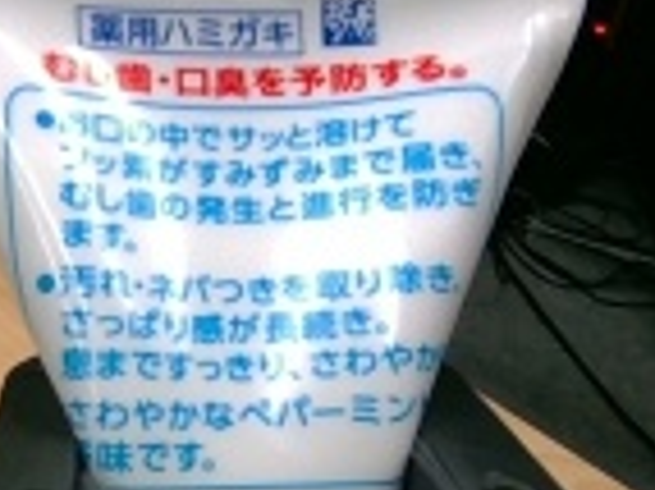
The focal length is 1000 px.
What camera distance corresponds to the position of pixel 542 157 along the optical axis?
82.07 inches

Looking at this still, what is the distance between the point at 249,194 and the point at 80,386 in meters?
0.020

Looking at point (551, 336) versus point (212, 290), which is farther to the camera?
point (551, 336)

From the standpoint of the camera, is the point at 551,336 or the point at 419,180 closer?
the point at 419,180

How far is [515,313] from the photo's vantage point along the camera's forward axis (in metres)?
1.850

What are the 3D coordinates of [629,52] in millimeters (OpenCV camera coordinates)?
(563, -361, 2088)

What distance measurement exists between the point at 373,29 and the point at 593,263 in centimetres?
200.3

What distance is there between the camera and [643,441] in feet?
5.250

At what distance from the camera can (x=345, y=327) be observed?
7.9 cm

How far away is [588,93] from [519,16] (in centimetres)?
208.7

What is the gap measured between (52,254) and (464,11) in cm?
3.7

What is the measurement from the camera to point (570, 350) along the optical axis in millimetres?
1728

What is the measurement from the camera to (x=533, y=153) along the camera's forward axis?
205.3cm

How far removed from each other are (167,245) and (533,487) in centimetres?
3.3

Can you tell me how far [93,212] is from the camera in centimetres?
7.5

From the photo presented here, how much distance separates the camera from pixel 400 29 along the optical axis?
0.263 ft

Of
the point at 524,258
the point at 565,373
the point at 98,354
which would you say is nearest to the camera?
the point at 98,354

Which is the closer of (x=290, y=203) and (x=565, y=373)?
(x=290, y=203)

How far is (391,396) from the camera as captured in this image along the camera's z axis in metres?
0.080

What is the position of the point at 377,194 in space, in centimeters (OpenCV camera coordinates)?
(0.4, -0.4, 7.9)

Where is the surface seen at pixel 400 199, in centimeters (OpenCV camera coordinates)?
(0.5, -0.3, 7.9)

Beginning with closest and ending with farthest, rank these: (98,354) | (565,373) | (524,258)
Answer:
1. (98,354)
2. (565,373)
3. (524,258)
